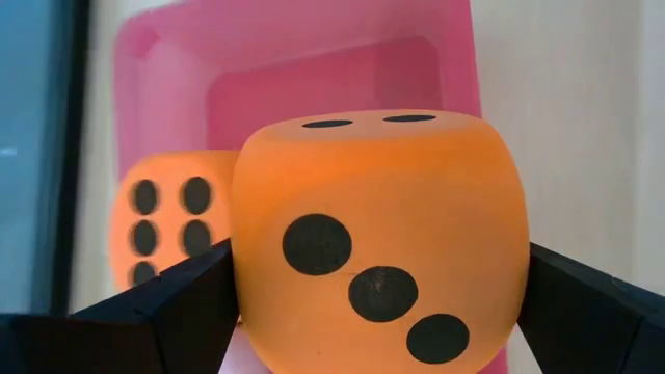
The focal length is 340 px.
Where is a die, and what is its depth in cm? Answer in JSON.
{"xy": [379, 238], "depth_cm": 7.5}
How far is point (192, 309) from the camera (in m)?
0.07
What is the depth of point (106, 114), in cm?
28.2
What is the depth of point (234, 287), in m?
0.09
